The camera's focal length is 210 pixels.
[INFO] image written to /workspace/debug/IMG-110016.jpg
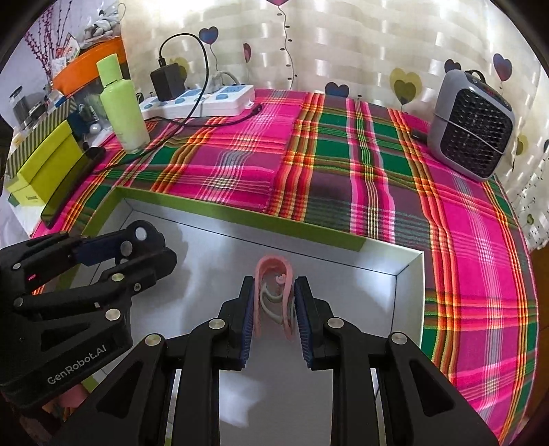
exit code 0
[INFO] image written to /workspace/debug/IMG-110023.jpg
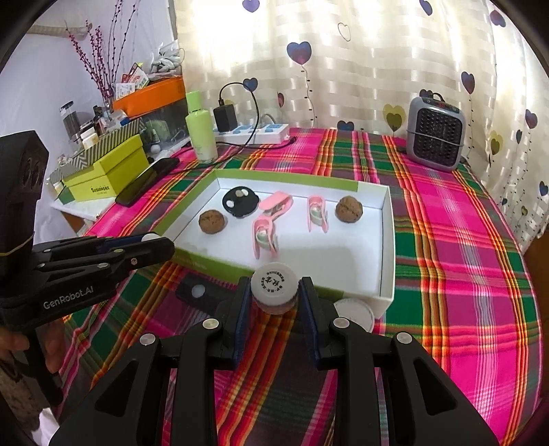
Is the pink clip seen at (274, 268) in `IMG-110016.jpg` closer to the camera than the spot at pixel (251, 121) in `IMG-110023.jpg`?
yes
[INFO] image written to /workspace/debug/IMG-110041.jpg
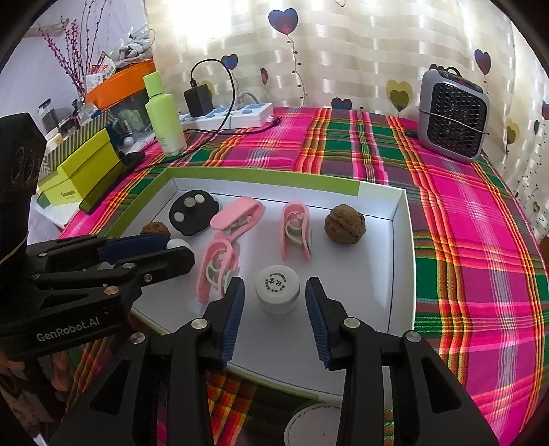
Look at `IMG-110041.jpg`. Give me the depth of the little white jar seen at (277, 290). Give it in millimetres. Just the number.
120
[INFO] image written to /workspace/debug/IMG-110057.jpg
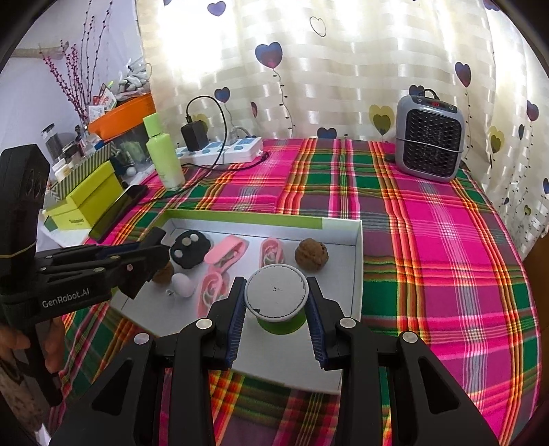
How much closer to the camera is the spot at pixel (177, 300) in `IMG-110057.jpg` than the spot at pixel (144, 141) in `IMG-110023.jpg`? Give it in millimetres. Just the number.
351
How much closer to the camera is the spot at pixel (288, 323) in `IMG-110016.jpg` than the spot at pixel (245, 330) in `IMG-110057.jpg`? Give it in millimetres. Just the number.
56
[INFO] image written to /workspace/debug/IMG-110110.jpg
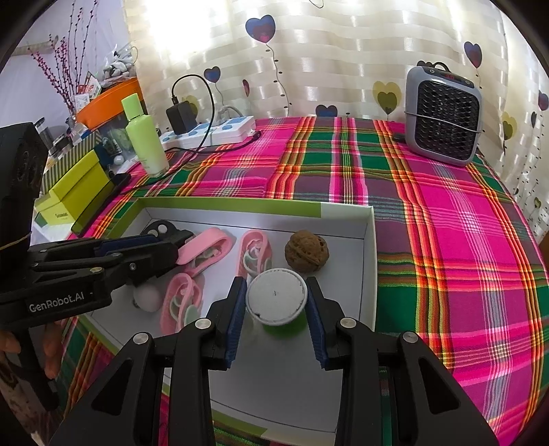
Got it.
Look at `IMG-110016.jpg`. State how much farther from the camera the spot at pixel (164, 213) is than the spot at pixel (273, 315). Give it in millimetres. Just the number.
51
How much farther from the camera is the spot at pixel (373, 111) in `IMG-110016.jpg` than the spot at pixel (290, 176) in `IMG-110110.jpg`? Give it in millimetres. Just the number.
40
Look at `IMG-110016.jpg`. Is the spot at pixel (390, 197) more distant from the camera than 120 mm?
yes
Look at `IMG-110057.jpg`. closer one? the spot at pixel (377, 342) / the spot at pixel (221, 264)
spot at pixel (377, 342)
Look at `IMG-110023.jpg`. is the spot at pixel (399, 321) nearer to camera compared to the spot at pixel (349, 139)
yes
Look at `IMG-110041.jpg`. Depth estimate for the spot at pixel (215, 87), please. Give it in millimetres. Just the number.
451
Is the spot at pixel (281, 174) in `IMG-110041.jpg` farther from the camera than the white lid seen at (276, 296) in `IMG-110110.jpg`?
yes
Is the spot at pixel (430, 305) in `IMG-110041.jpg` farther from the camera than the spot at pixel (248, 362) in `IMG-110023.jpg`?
no
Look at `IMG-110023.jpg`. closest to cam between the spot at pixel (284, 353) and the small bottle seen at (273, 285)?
small bottle seen at (273, 285)
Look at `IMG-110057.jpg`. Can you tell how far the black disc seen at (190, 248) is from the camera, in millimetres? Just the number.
222
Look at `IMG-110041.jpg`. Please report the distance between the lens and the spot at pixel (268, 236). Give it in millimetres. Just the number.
172
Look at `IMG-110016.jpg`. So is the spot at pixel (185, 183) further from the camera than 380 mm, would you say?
no
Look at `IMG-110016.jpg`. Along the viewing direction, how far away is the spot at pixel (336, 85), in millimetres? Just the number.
303
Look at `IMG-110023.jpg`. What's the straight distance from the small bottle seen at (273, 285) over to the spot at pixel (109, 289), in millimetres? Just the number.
94
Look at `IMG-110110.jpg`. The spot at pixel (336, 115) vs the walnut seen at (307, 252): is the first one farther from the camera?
yes
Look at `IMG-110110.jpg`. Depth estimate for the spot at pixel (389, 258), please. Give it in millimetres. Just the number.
144
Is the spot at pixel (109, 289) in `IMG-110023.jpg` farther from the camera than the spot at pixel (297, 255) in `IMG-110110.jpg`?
no
